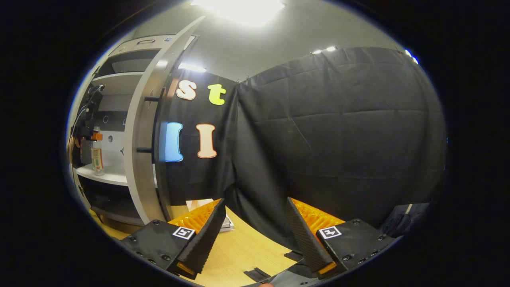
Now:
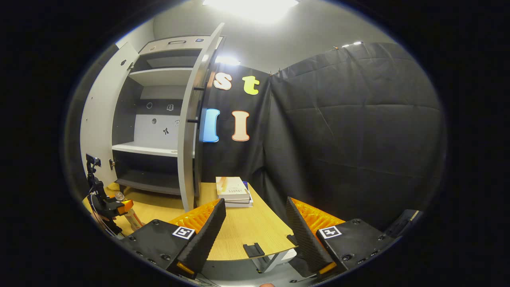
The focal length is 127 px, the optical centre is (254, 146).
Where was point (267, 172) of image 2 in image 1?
[240, 189]
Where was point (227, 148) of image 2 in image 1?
[193, 167]
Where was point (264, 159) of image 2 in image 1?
[235, 175]
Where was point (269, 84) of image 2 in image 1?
[236, 93]
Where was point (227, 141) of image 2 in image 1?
[193, 159]
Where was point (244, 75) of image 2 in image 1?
[209, 83]
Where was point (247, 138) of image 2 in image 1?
[214, 154]
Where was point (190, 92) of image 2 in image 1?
[138, 102]
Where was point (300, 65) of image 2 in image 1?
[270, 72]
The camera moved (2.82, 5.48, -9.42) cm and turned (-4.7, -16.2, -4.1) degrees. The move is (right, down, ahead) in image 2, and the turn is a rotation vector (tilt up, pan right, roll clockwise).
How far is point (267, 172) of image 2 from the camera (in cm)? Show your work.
In image 1: (240, 189)
Lens distortion: too large to triangulate
Depth ≈ 118.0 cm
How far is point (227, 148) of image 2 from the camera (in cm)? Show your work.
In image 1: (193, 167)
Lens distortion: too large to triangulate
Depth ≈ 109.8 cm
